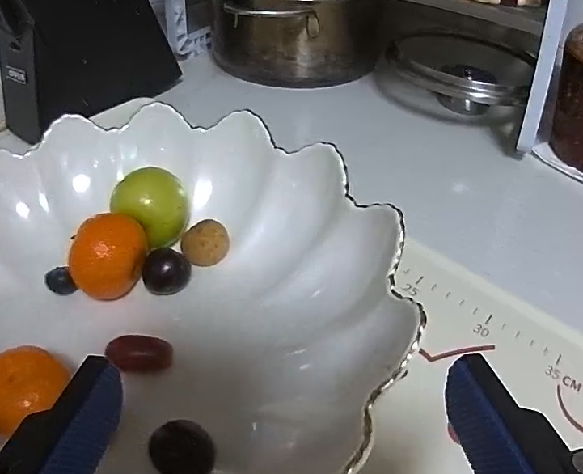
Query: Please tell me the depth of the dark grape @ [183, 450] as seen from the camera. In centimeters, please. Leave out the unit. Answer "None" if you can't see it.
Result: 19.0
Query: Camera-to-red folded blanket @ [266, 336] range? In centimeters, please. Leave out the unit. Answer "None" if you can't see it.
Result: None
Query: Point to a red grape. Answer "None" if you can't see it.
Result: [137, 353]
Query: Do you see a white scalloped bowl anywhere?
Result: Yep.
